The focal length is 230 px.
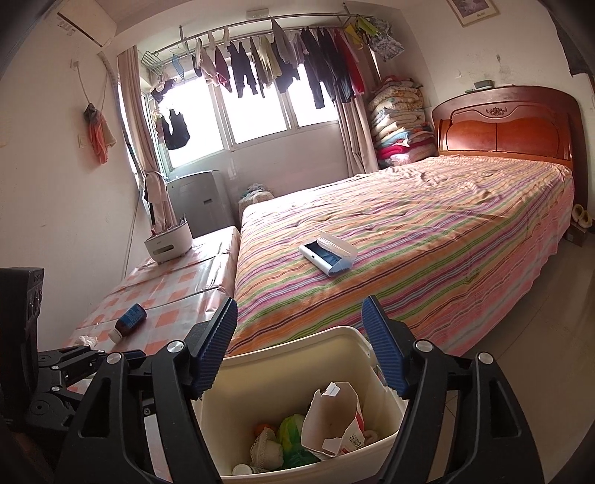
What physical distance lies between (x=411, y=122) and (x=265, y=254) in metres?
2.397

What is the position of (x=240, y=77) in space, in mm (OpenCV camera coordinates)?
(-608, -1741, 1876)

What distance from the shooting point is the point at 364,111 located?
7.945 ft

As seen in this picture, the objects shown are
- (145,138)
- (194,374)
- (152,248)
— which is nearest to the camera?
(194,374)

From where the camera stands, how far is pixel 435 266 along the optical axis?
0.383 metres

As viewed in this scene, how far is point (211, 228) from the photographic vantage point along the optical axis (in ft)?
7.098

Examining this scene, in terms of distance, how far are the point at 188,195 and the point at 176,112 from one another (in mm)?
838

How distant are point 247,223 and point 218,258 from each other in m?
0.430

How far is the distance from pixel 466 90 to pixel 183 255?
2.557m

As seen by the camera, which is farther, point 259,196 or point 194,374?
point 259,196

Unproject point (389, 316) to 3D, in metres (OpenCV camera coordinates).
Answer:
(0.163, 0.129, 0.375)

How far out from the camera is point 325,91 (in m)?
2.280

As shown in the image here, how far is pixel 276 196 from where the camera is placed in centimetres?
275.2

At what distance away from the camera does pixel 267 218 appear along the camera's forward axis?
1.041 metres

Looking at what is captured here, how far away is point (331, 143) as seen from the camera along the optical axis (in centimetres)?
271.2

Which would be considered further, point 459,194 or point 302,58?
point 302,58

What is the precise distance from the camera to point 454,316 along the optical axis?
41.4cm
